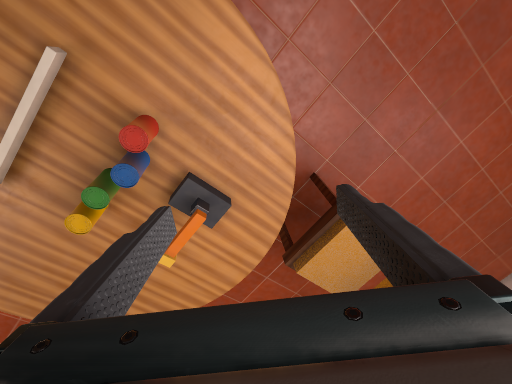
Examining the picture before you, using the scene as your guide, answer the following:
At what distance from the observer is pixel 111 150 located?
0.696m

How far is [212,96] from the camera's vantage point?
669 millimetres

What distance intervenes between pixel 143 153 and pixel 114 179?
0.364ft

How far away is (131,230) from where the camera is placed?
2.663 ft

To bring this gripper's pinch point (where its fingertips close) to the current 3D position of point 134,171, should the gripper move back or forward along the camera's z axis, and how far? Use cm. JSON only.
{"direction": "forward", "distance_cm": 40.3}

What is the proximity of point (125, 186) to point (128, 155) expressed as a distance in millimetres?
80

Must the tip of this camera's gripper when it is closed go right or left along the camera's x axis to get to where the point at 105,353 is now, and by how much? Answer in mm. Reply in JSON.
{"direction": "left", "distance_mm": 36}

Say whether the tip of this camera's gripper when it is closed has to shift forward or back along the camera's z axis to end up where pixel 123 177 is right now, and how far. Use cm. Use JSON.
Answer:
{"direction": "forward", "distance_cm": 40.4}

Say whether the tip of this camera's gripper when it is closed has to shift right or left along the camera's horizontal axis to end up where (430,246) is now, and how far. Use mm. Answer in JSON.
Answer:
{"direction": "right", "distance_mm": 73}

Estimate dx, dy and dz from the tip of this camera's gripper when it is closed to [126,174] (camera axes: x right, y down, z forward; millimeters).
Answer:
(-300, -55, 404)

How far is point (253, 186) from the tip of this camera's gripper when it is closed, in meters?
0.593

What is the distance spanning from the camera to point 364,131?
1.599 meters

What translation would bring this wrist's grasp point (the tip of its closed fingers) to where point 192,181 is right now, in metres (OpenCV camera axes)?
(-0.172, -0.043, 0.510)

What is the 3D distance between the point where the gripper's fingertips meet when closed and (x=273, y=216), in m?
0.657

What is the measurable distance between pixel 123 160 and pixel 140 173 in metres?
0.047

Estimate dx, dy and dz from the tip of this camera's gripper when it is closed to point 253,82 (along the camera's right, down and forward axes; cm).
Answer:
(-0.5, -29.2, 45.9)

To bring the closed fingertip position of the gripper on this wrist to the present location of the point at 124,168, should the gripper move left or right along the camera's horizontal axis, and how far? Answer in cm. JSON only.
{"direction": "left", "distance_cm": 30.1}

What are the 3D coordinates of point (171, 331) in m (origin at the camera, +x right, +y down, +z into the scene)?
(-0.022, 0.037, 0.069)

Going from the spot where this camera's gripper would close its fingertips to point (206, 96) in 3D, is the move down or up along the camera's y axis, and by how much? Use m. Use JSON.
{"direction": "up", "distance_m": 0.256}

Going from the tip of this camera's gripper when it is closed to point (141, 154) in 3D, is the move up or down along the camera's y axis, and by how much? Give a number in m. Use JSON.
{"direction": "up", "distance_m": 0.111}
